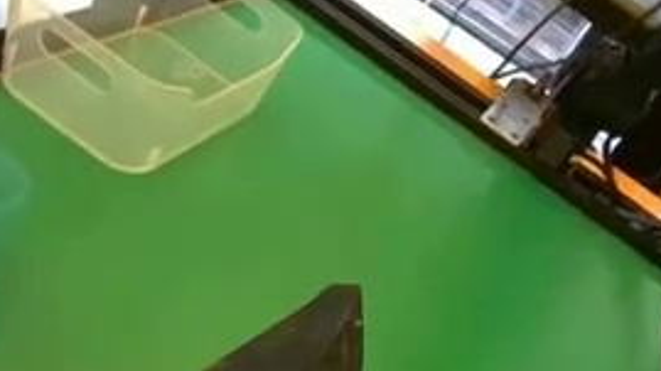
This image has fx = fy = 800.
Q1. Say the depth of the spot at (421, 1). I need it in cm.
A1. 351.1 centimeters

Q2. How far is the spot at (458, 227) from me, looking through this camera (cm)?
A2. 69.7 centimeters

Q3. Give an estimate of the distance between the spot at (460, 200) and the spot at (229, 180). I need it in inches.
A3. 9.4 inches

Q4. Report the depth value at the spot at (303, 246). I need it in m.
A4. 0.581 meters

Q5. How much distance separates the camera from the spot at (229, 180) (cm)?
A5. 60.2 centimeters

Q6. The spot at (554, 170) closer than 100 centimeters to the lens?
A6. yes

